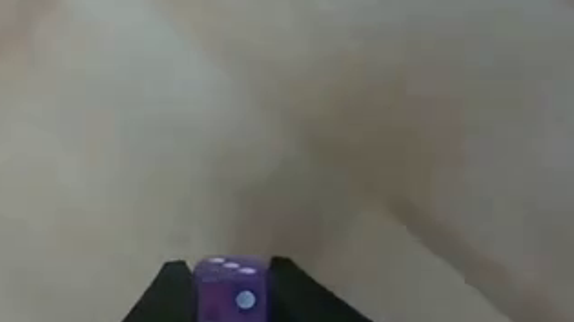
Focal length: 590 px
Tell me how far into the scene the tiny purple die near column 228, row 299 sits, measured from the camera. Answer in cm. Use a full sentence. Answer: The tiny purple die near column 228, row 299 lies at roughly 9.6 centimetres from the camera.
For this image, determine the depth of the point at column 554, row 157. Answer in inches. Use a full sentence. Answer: Along the camera's viewing axis, the point at column 554, row 157 is 4.3 inches out.
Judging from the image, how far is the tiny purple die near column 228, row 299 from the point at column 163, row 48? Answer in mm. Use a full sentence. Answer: A straight line from the tiny purple die near column 228, row 299 to the point at column 163, row 48 would be 51 millimetres long.
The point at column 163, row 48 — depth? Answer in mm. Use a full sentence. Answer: Along the camera's viewing axis, the point at column 163, row 48 is 115 millimetres out.
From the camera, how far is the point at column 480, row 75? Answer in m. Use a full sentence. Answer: From the lens, the point at column 480, row 75 is about 0.111 metres away.
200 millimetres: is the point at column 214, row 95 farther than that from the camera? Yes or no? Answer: no
